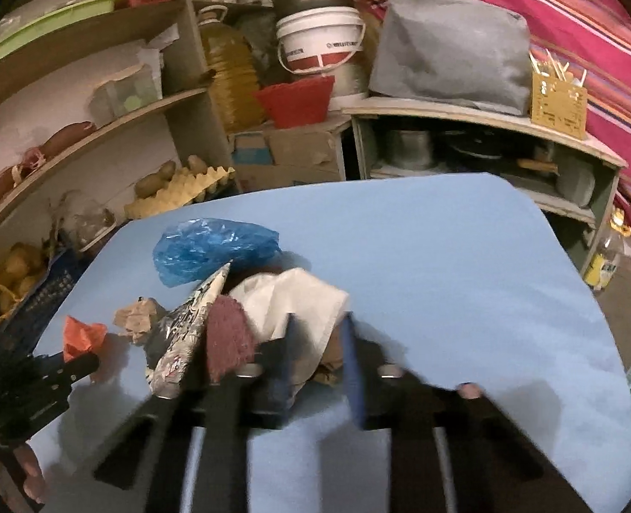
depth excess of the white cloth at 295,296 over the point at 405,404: 6.7 centimeters.
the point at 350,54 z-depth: 64.3 centimeters.
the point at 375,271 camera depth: 23.2 centimeters.
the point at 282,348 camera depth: 9.2 centimeters.
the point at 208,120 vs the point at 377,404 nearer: The point at 377,404.
